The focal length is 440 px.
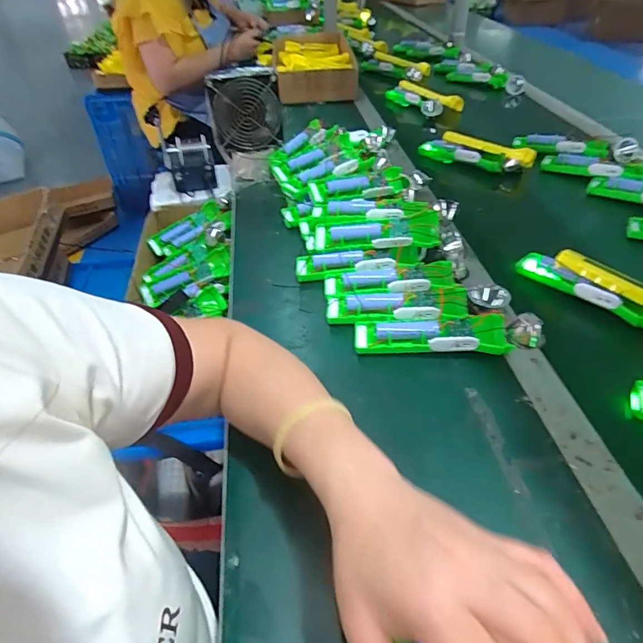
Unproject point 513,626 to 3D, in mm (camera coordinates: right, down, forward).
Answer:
(83, 131, 188)

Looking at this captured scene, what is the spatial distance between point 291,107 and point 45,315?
108.7 centimetres

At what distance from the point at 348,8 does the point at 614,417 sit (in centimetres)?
234.1

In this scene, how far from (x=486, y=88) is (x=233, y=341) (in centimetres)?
126.4

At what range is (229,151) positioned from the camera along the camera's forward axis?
813mm

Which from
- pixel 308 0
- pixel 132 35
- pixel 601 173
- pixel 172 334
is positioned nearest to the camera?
pixel 172 334

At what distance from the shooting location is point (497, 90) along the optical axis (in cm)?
126.1

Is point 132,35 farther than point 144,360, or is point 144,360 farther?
point 132,35

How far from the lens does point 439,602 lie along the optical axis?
0.620 ft

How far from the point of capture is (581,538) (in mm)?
341

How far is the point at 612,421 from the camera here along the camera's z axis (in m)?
0.529

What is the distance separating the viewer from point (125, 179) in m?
2.336

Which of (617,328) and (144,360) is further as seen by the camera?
(617,328)

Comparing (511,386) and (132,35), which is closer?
(511,386)

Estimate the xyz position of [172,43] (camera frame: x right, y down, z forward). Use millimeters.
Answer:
(-473, -882, 1389)

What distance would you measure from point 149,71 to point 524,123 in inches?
46.62

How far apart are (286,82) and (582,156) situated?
0.736 m

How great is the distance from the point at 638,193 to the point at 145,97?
160.6cm

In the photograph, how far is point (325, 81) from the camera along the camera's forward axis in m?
1.138

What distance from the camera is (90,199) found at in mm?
2145

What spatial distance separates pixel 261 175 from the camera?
0.830 meters

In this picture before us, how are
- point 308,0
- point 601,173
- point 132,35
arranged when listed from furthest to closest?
point 308,0
point 132,35
point 601,173

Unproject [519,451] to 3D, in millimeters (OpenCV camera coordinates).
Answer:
(181, 119, 398)
